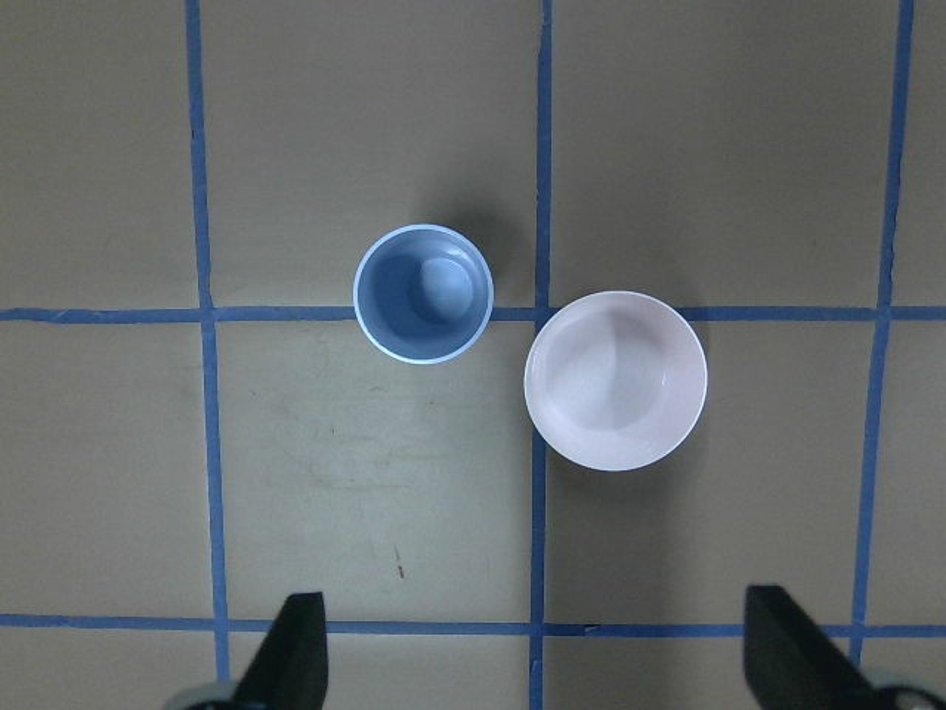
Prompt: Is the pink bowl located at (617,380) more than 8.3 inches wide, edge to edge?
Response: no

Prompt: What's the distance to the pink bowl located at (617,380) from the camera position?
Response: 19.2 inches or so.

